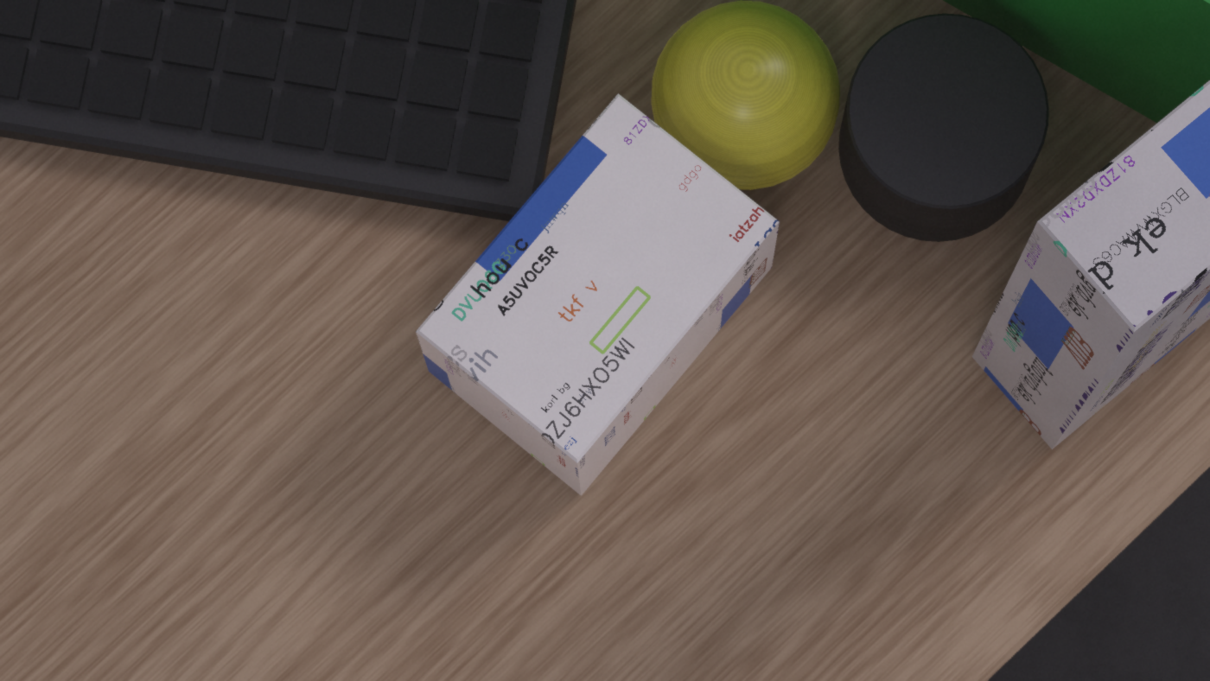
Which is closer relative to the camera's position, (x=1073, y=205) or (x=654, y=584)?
(x=1073, y=205)

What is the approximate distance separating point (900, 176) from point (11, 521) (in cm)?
28.6

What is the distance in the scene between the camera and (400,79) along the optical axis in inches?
41.39

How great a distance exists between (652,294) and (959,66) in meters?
0.118

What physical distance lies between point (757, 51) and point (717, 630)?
173 millimetres

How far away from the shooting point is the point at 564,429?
0.983m

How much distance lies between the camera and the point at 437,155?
3.431ft

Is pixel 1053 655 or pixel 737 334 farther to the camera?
pixel 1053 655

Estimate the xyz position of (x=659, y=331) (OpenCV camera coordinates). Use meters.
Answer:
(0.016, -0.003, 0.988)

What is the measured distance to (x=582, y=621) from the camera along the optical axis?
3.394 ft

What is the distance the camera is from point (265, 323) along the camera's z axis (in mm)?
1054

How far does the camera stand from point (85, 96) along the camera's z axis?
3.457ft

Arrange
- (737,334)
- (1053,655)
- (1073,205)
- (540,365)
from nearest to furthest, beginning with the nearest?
(1073,205), (540,365), (737,334), (1053,655)

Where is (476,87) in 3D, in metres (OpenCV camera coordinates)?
(-0.039, -0.077, 1.050)

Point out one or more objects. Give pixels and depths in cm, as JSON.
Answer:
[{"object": "box", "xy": [599, 294], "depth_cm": 99.0}]

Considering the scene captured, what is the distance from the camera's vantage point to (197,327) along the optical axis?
1.054m

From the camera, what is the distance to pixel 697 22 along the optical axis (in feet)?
3.360

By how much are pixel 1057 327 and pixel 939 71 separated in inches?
4.70
